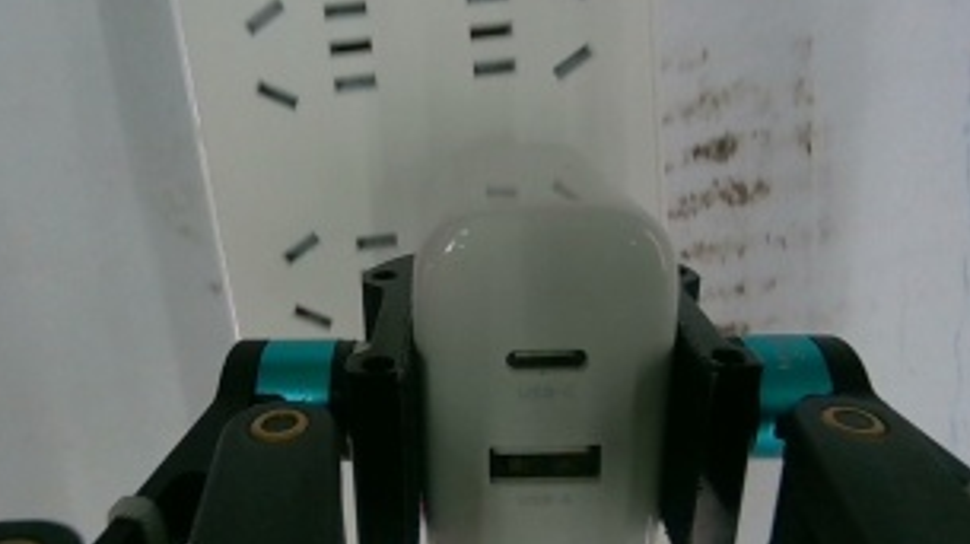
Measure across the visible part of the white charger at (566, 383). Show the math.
Real span ~ 3.0 cm
Edge pixels: (427, 383), (669, 383)
Span in the image = 669 - 427 = 242 px
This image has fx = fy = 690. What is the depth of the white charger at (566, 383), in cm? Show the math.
Depth = focal length * real span / span in the image = 690 * 3.0 / 242 = 8.6 cm
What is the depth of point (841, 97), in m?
0.156
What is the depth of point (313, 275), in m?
0.132
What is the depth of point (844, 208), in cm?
16.2
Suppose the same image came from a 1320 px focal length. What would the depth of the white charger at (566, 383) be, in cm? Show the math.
Depth = focal length * real span / span in the image = 1320 * 3.0 / 242 = 16.4 cm
